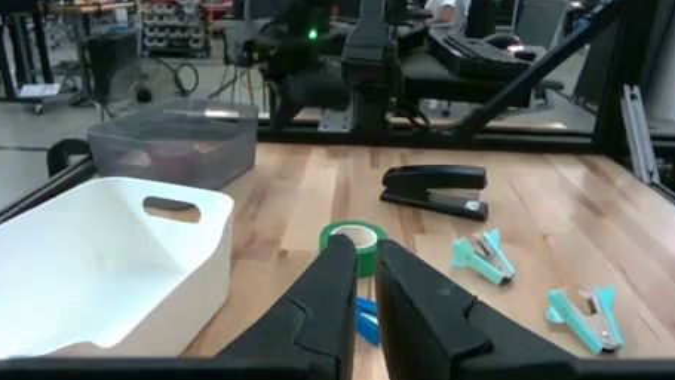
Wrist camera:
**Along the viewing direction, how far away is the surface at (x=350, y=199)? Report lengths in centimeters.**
57.2 centimeters

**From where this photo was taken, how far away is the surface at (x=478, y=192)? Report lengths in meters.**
0.587 meters

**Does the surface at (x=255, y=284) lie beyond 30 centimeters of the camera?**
yes

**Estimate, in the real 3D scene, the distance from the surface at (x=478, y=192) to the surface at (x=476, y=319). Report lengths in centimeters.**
53.9 centimeters

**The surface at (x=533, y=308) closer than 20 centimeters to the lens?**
no

